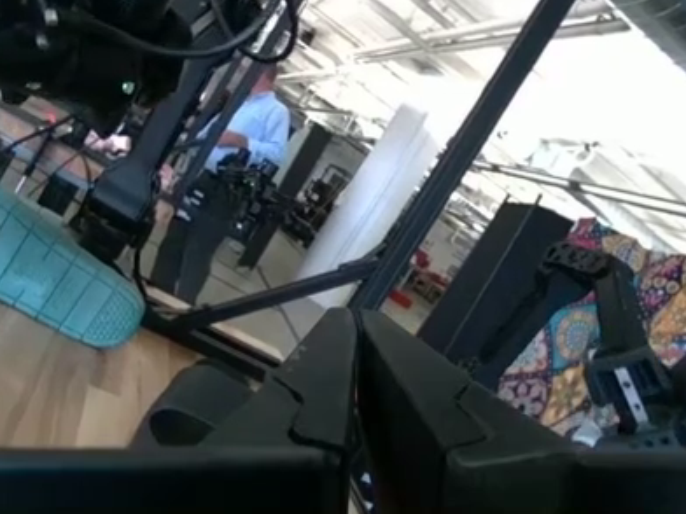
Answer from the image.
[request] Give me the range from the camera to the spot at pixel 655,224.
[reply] About 437.2 cm.
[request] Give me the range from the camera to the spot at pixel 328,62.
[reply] About 527.9 cm.
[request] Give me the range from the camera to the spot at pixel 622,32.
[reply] About 332.9 cm.
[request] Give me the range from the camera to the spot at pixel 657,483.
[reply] About 3.7 cm.
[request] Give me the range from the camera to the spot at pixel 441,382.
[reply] About 7.5 cm.
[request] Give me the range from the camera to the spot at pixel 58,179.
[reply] About 162.5 cm.
